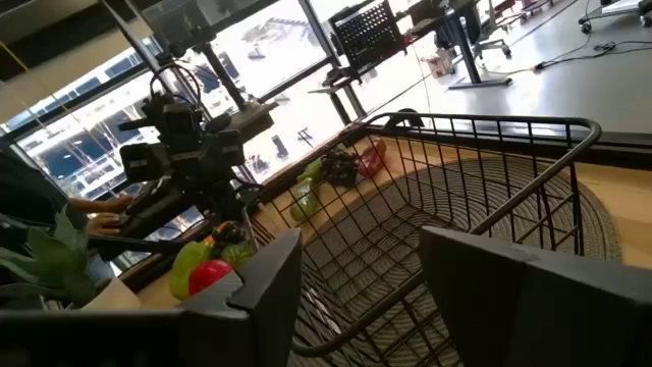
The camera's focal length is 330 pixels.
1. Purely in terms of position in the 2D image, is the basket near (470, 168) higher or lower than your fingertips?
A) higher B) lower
A) higher
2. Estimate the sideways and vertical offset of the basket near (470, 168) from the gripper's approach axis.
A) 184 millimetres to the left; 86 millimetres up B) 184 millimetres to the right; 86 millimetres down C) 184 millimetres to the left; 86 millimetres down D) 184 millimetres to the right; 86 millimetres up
B) 184 millimetres to the right; 86 millimetres down
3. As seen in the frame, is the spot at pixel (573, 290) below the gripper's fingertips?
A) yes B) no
A) yes
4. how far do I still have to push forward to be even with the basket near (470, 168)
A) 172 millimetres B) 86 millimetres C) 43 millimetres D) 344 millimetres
D) 344 millimetres
